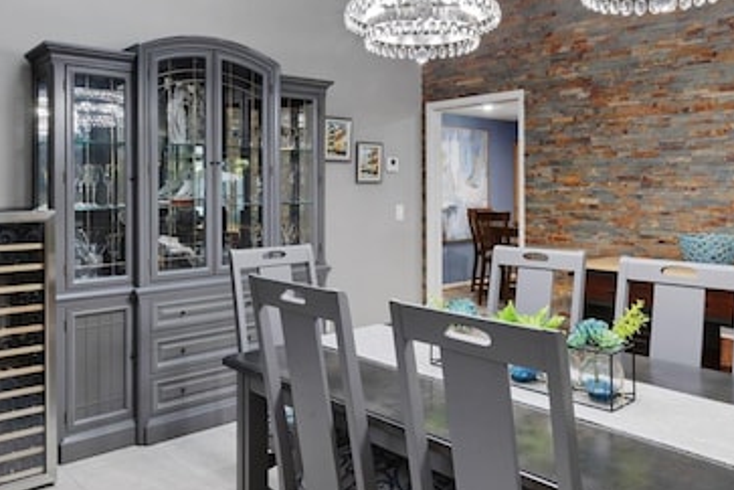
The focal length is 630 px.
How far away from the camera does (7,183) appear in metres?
3.29

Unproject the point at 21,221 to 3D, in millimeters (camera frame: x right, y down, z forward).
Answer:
(-1575, -114, 2864)

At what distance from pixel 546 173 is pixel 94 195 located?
298cm

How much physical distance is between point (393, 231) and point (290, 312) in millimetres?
3383

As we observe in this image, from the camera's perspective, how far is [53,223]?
294cm

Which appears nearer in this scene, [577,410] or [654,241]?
[577,410]

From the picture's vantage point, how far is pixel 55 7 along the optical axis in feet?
11.0

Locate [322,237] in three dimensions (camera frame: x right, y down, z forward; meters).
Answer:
(-0.30, -0.06, 4.20)

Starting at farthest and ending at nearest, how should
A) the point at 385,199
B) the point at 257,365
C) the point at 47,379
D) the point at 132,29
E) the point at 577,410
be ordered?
the point at 385,199, the point at 132,29, the point at 47,379, the point at 257,365, the point at 577,410

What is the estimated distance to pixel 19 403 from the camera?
9.81 feet

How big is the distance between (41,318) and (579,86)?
3532 millimetres

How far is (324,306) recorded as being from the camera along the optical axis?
5.49 feet

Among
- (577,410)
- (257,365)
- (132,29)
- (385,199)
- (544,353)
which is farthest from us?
(385,199)

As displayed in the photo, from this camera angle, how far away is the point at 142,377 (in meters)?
3.47

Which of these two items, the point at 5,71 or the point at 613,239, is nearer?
the point at 5,71

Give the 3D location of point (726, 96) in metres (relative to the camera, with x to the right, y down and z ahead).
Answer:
(2.06, -0.86, 3.53)

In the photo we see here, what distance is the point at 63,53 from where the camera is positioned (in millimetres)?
3073

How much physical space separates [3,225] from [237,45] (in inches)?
62.1

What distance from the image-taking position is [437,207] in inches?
208

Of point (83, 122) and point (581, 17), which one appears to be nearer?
point (83, 122)

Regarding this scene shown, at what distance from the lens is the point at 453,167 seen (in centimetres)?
833

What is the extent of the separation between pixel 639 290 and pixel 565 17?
1974mm

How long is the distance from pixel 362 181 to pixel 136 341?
2116 millimetres
